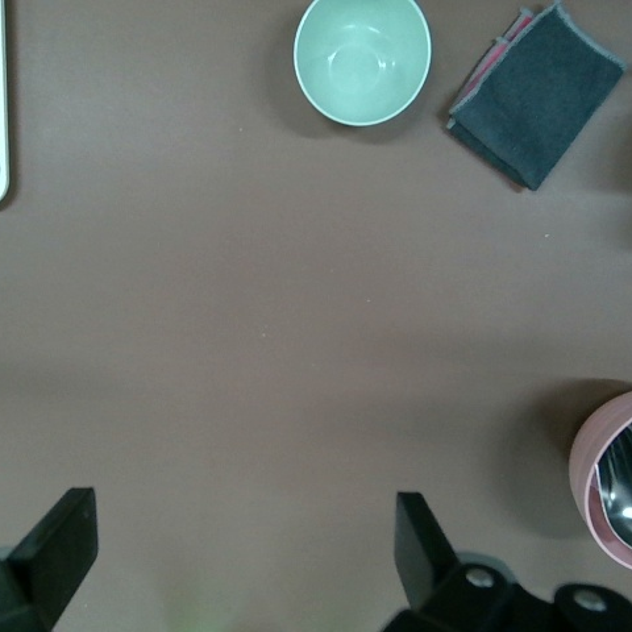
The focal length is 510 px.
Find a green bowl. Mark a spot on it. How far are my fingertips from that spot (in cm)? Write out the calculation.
Where the fingertips would meet: pixel (250, 503), depth ≈ 16.4 cm
Green bowl: pixel (364, 52), depth ≈ 47.9 cm
Forward = object depth - fingertip depth = 47.9 - 16.4 = 31.5 cm
Right of the fingertips ≈ 8.7 cm
Down from the fingertips ≈ -31.2 cm
Distance = sqrt(forward^2 + right^2 + down^2) = sqrt(31.5^2 + 8.7^2 + (-31.2)^2) = 45.2 cm
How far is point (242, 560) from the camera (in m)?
0.62
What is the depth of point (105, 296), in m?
0.55
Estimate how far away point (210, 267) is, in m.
0.54
